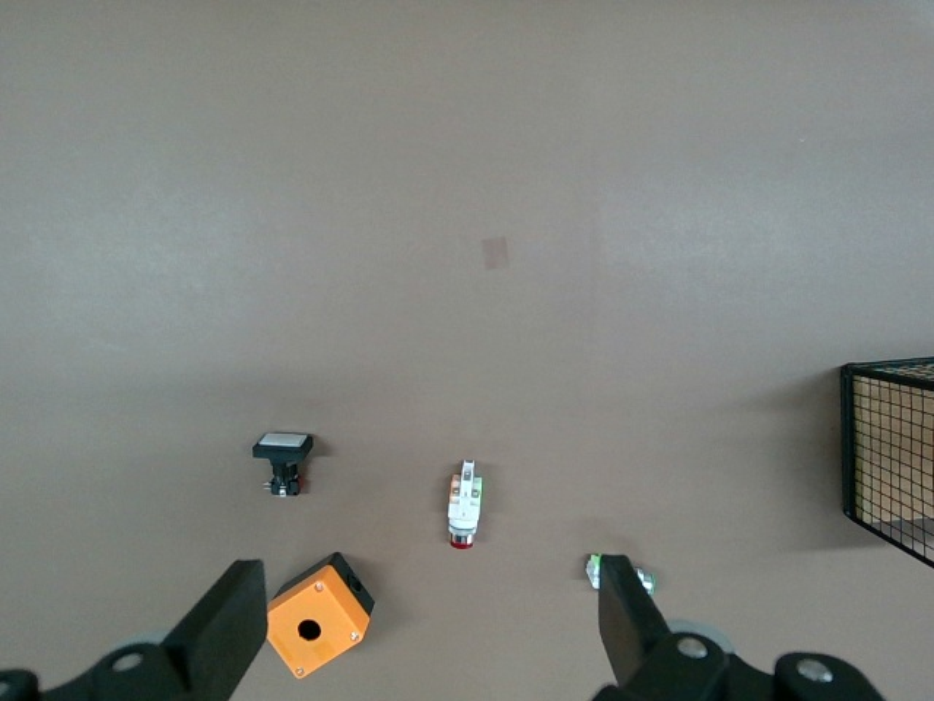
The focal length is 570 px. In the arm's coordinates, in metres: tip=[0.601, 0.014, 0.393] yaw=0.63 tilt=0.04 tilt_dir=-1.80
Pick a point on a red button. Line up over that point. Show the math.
Red button: at (463, 506)
Where the gripper would land: (472, 374)
Error right in the picture ≈ -0.010 m
Error up in the picture ≈ -0.122 m
Picture right, in the arm's axes = (cos(yaw), sin(yaw)) = (cos(0.63), sin(0.63)) = (0.808, 0.589)
Picture up, in the arm's axes = (-sin(yaw), cos(yaw)) = (-0.589, 0.808)
Move = error right · picture right + error up · picture up = -0.010 · (0.808, 0.589) + (-0.122) · (-0.589, 0.808) = (0.064, -0.104) m
New position = tip + move = (0.601, 0.014) + (0.064, -0.104) = (0.665, -0.090) m
Length of the move = √(0.064² + (-0.104)²) = 0.122 m
Lined up already (within 0.02 m)? 0.122 ≥ 0.02, so no
